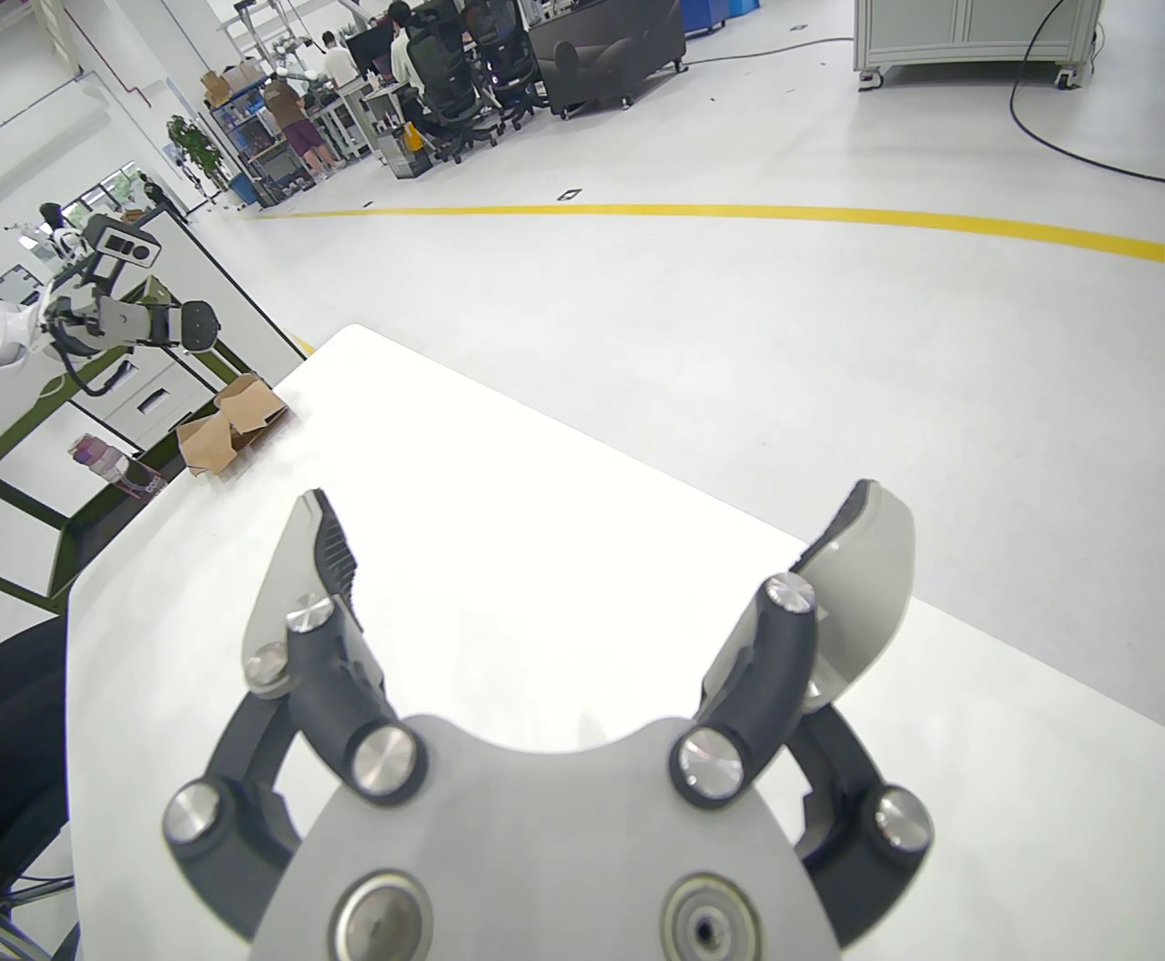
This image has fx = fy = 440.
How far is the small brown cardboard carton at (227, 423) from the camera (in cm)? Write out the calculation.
Physical span ≈ 14.8 cm
Opposite edges: (185, 462), (268, 386)
Span in the image = sqrt((268 - 185)^2 + (462 - 386)^2) = 113 px
Distance from the camera = focal length * physical span / span in the image = 440 * 14.8 / 113 = 57.6 cm
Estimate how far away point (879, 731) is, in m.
0.20
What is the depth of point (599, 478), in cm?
35.6
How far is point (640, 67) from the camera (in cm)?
221.5
